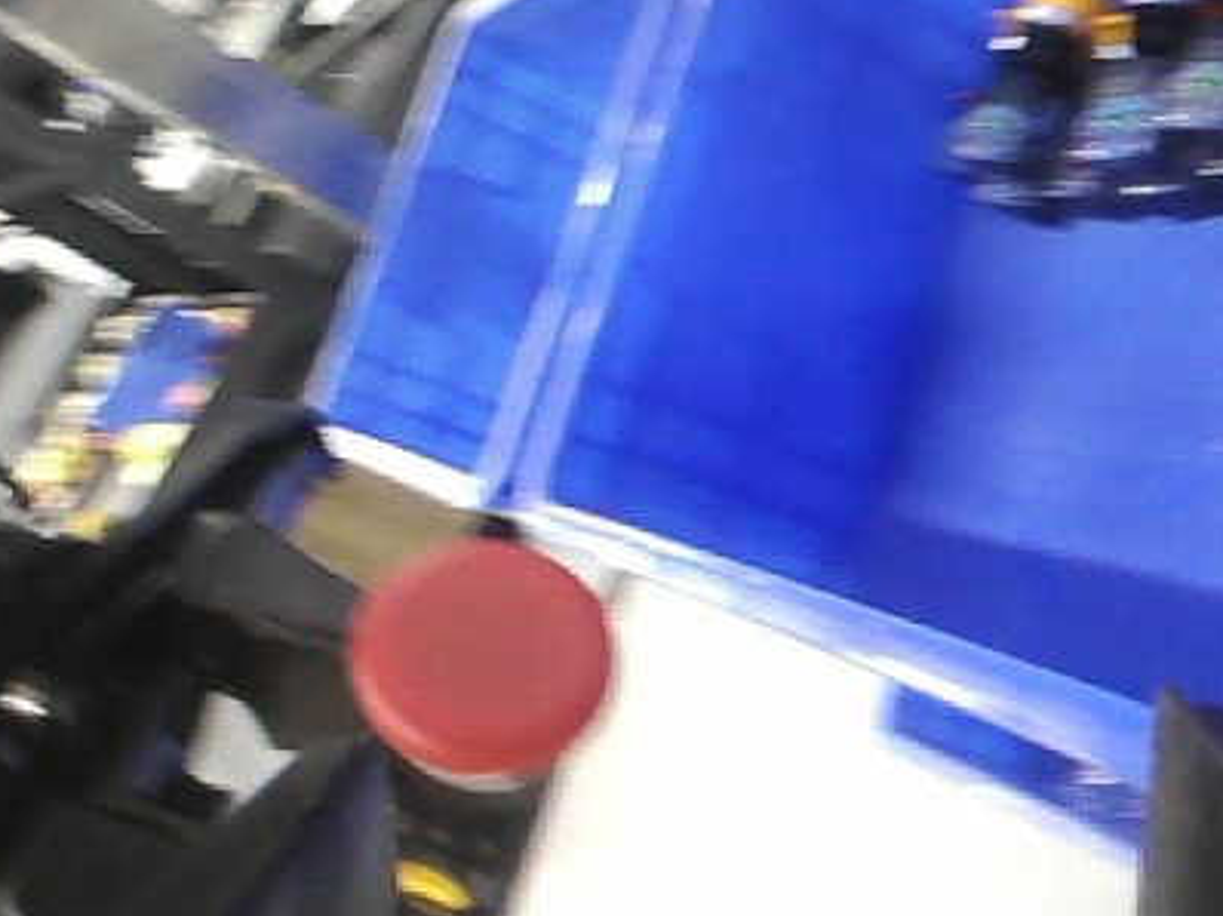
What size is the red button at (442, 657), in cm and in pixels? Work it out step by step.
True size ≈ 3.7 cm
Edge pixels: (348, 657), (609, 657)
Size in pixels = 609 - 348 = 261 px
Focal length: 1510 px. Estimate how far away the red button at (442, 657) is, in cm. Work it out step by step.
Distance = focal length × true size / size in pixels = 1510 × 3.7 / 261 = 21.4 cm
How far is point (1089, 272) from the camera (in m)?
0.617
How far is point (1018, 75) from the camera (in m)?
0.605
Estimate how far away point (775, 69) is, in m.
0.654
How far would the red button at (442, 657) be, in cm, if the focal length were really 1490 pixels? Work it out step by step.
Distance = focal length × true size / size in pixels = 1490 × 3.7 / 261 = 21.1 cm
